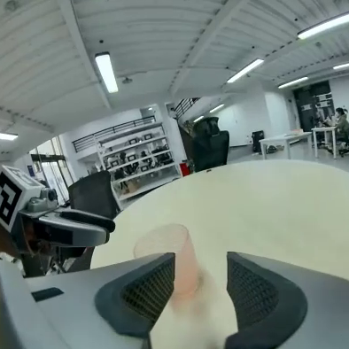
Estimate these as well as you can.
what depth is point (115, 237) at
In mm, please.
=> 440 mm or so.
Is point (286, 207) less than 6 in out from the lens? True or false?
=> False
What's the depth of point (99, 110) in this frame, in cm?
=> Roughly 385.0 cm from the viewpoint.
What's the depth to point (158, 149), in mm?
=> Point (158, 149) sits about 4120 mm away.
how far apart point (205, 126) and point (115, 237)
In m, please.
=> About 1.091 m apart.
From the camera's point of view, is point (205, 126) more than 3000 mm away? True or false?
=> False
